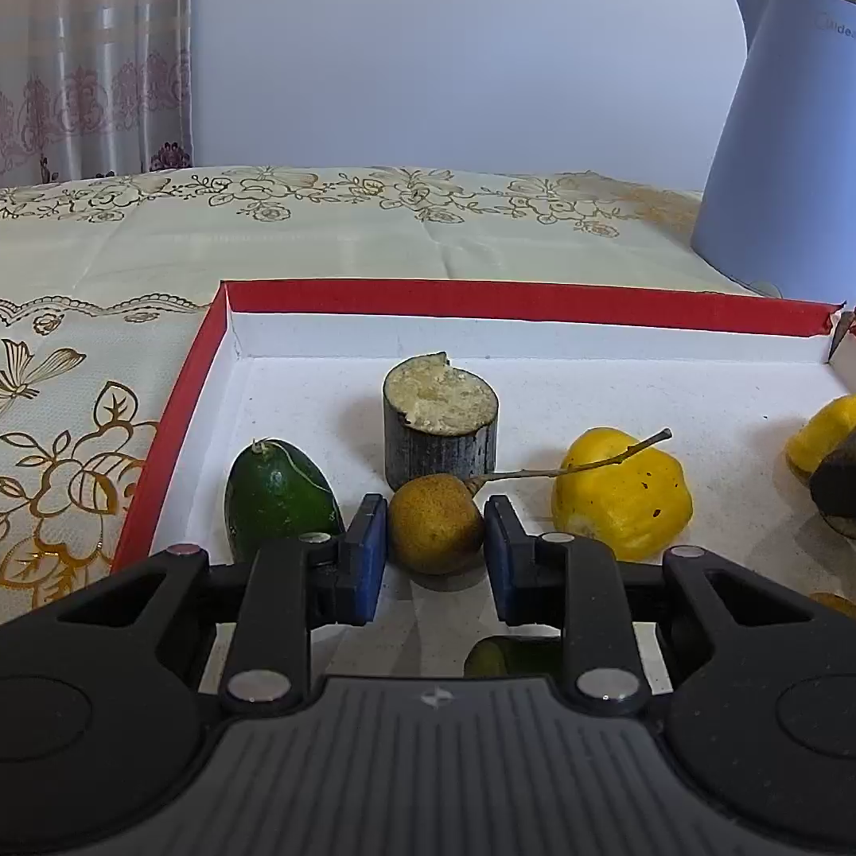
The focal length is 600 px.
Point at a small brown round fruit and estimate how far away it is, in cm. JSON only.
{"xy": [437, 531], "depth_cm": 14.2}
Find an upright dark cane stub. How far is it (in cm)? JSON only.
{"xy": [441, 424], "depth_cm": 16.8}
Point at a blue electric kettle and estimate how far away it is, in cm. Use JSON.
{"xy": [830, 157], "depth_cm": 31.3}
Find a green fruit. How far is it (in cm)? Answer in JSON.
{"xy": [279, 499], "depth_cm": 13.2}
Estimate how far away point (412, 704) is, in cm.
5.7
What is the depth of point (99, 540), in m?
0.15
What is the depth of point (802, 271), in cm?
35.1
